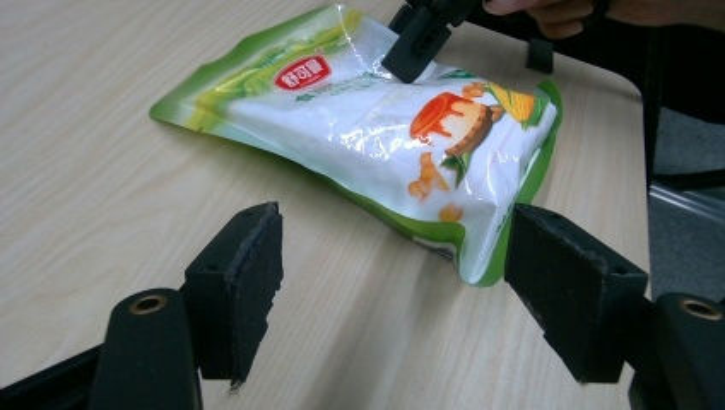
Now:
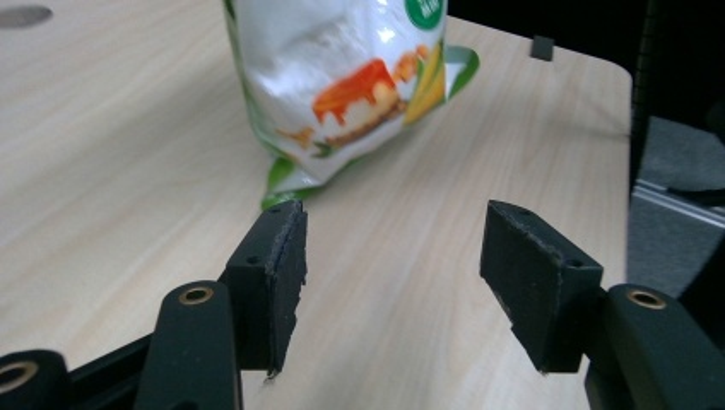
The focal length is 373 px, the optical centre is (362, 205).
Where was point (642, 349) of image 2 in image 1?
on the gripper
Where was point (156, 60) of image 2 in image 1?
[31, 80]
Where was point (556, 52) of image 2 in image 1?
[557, 58]
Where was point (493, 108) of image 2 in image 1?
hidden
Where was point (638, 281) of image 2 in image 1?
hidden
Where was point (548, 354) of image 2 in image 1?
on the gripper
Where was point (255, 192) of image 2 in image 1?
hidden
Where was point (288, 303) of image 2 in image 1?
on the gripper
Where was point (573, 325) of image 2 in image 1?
on the gripper
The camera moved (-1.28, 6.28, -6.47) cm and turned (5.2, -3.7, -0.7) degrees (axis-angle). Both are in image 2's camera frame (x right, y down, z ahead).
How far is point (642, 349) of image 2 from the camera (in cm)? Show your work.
In image 1: it moves with the camera, so can't triangulate
Depth ≈ 5.5 cm
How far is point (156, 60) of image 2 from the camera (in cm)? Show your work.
In image 1: (31, 80)
Lens distortion: small
Without the rotation = (31, 80) rotated by (-5.2, 3.7, 0.7) degrees = (80, 118)
Shift in x = 80 − 156 = -76 px
Pixels from centre = 80 − 362 = -282 px
Depth = (focal length × move right − pixels from centre × move ahead) / shift = (373 × (-1.28) − (-282) × (-6.47)) / (-76) = (-477.44 − 1824.54) / (-76) = -2301.98 / (-76) = 30.3 cm
